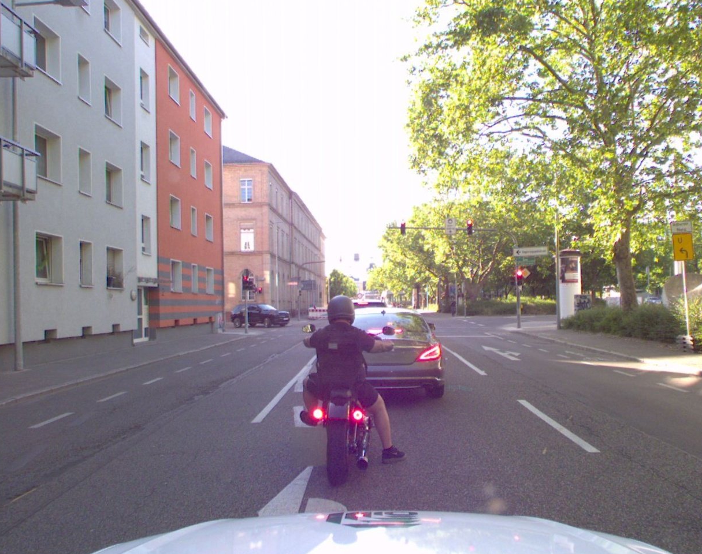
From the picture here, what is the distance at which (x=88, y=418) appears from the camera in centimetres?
809

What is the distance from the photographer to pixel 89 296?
17009mm

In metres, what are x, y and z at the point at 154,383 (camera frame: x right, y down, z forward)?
(-4.04, 2.18, 11.58)

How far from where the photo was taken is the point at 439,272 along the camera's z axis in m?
69.1

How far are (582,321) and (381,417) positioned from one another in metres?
20.3

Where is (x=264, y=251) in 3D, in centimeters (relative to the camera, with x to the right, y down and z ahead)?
(-735, -211, 4880)

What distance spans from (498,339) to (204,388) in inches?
561

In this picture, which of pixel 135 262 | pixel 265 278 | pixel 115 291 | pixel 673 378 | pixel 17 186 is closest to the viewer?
pixel 673 378

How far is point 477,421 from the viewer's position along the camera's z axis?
22.8ft

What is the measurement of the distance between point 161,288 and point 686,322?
18.5m

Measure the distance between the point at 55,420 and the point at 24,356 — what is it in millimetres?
7134

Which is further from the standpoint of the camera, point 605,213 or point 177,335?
point 177,335

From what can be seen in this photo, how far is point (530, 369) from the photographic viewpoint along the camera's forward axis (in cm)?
1221

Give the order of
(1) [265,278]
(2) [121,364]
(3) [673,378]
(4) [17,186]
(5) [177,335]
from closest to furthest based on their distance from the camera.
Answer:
(3) [673,378]
(4) [17,186]
(2) [121,364]
(5) [177,335]
(1) [265,278]

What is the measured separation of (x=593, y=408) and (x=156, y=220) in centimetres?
1904

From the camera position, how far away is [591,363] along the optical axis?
1345 centimetres

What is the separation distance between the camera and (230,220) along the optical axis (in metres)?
49.2

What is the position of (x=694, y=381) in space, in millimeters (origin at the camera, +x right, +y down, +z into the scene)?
(6480, 1942, 10327)

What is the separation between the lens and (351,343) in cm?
486

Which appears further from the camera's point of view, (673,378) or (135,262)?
(135,262)

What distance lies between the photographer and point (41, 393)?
1057cm

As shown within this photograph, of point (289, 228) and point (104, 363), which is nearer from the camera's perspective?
point (104, 363)

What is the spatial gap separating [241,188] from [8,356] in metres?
37.3
